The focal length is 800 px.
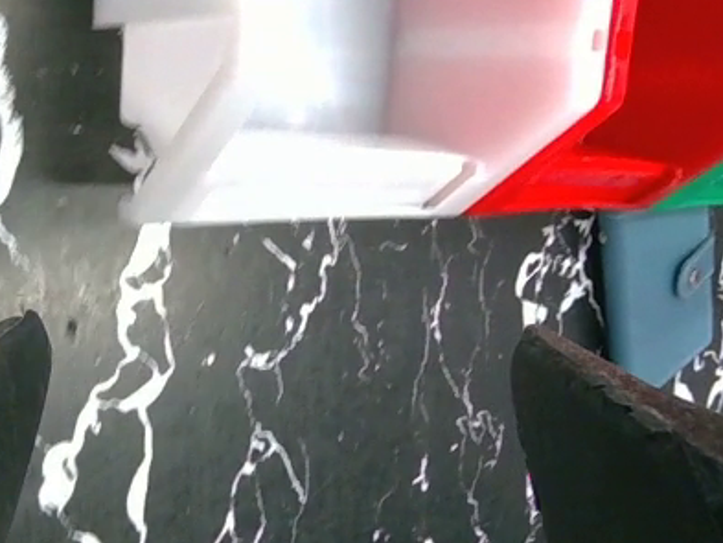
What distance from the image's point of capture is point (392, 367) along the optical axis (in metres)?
0.313

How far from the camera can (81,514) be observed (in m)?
0.234

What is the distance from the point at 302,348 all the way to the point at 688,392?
30.1cm

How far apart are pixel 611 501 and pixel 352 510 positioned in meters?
0.219

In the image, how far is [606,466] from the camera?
109 mm

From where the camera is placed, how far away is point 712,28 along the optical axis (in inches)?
12.89

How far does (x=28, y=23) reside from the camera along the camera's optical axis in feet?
0.637

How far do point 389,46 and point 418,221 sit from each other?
0.067 m

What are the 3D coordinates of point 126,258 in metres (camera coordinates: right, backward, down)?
(-0.069, -0.227, -0.004)

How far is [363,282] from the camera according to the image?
0.292m

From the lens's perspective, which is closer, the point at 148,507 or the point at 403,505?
the point at 148,507

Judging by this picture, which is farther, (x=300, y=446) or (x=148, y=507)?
(x=300, y=446)

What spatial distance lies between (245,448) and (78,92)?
0.132 metres

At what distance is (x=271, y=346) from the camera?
27.0 centimetres

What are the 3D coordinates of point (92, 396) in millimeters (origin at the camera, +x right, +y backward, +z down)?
(-79, -228, 37)

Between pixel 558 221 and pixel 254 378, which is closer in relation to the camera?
pixel 254 378

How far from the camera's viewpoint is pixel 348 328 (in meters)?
0.292

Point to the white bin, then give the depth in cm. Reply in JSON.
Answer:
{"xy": [256, 30], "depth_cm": 15.0}
